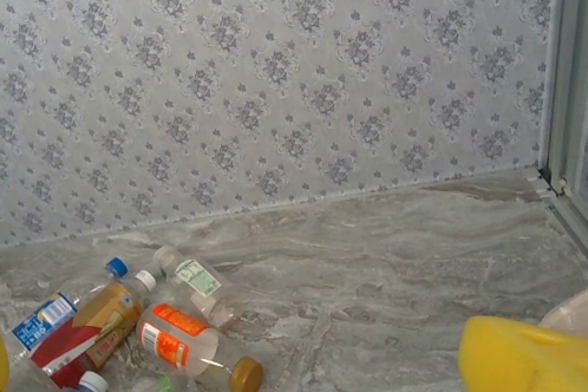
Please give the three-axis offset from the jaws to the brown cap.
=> Right 0.019 meters; down 0.332 meters; forward 0.270 meters.
